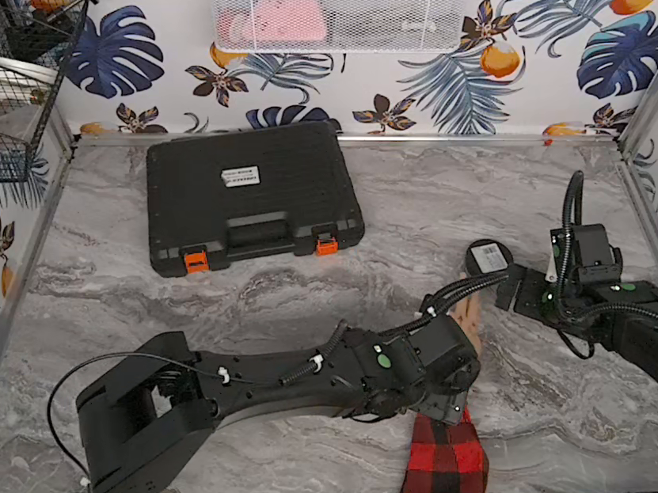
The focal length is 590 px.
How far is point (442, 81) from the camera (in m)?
1.17
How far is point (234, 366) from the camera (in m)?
0.50
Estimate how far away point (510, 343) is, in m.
0.95
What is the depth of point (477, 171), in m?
1.20
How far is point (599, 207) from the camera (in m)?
1.13
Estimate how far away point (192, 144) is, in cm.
114.4
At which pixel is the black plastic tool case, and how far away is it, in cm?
(214, 201), 108.2 cm
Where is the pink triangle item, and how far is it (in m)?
(290, 5), 0.939 m
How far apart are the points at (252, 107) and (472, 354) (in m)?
0.75
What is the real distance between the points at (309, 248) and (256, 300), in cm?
12.7
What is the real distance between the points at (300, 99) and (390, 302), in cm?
46.3
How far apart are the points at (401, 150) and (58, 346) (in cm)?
73.9
